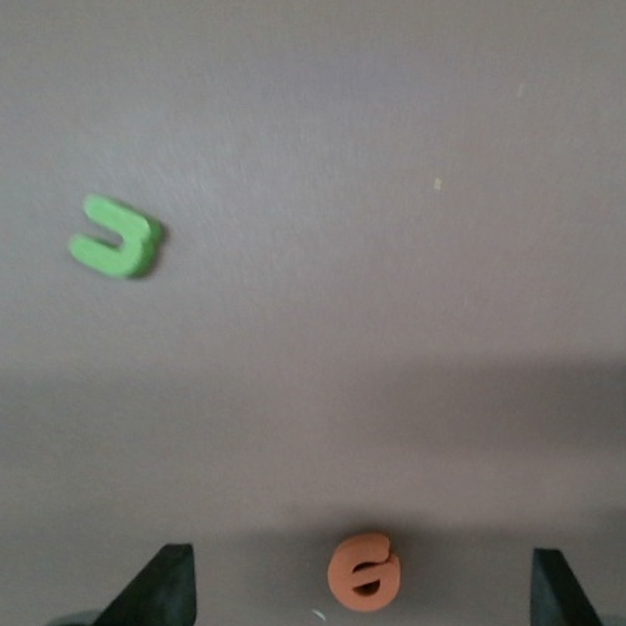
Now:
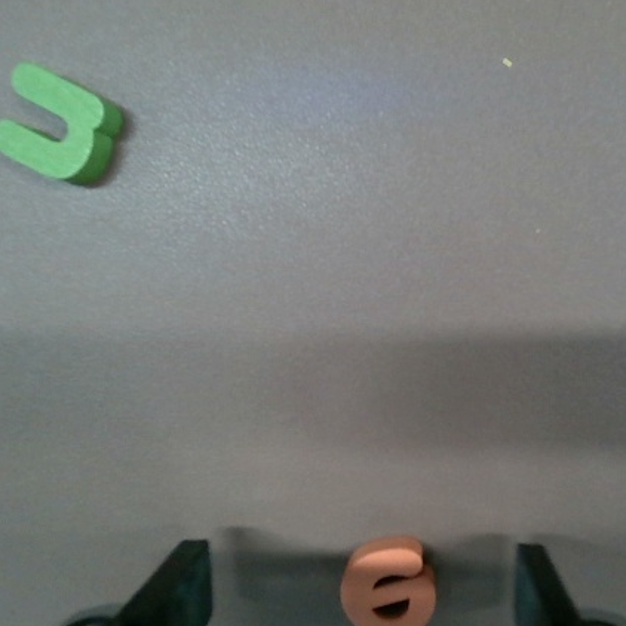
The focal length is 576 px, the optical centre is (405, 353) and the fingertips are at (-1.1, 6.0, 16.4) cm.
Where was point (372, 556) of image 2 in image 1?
[351, 547]
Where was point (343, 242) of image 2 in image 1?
[322, 314]
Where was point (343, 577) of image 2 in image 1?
[330, 564]
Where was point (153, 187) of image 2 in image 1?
[184, 279]
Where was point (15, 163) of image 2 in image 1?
[85, 266]
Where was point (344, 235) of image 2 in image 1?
[323, 309]
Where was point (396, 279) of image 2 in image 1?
[363, 340]
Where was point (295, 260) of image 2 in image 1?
[288, 328]
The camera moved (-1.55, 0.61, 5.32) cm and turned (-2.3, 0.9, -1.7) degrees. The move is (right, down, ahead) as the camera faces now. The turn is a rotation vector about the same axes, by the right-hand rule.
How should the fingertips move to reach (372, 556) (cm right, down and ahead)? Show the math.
Same point in image 1: (351, 547)
Lens distortion: small
With the camera's turn undone = (351, 547) rotated by (2.3, -0.9, 1.7) degrees = (337, 520)
Parallax in y = 520 - 556 = -36 px
Pixels from centre = 520 - 353 = 167 px
Depth = (focal length · move down - pixels from centre · move ahead) / parallax = (576 · 0.61 - 167 · 5.32) / (-36) = (351.36 - 888.44) / (-36) = -537.08 / (-36) = 14.9 cm
Right of the camera = (x - centre x) · depth / focal length = (372 - 405) · 14.9 / 576 = -0.9 cm
Down from the camera = (y - centre y) · depth / focal length = (556 - 353) · 14.9 / 576 = 5.3 cm
From the fingertips = (right, down, depth) - fingertips = (-0.9, 5.3, 14.9) - (-1.1, 6.0, 16.4) = (0.2, -0.7, -1.5) cm
If I closed now, would that point be between the fingertips? yes
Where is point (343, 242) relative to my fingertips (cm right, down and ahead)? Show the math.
Same point in image 1: (322, 314)
Lens distortion: small
With the camera's turn undone = (322, 314) rotated by (2.3, -0.9, 1.7) degrees = (314, 288)
Parallax in y = 288 - 242 = 46 px
Pixels from centre = 288 - 353 = -65 px
Depth = (focal length · move down - pixels from centre · move ahead) / parallax = (576 · 0.61 - (-65) · 5.32) / 46 = (351.36 - (-345.8)) / 46 = 697.16 / 46 = 15.2 cm
Right of the camera = (x - centre x) · depth / focal length = (343 - 405) · 15.2 / 576 = -1.6 cm
Down from the camera = (y - centre y) · depth / focal length = (242 - 353) · 15.2 / 576 = -2.9 cm
From the fingertips = (right, down, depth) - fingertips = (-1.6, -2.9, 15.2) - (-1.1, 6.0, 16.4) = (-0.5, -8.9, -1.2) cm
If I closed now, would that point be between the fingertips? no
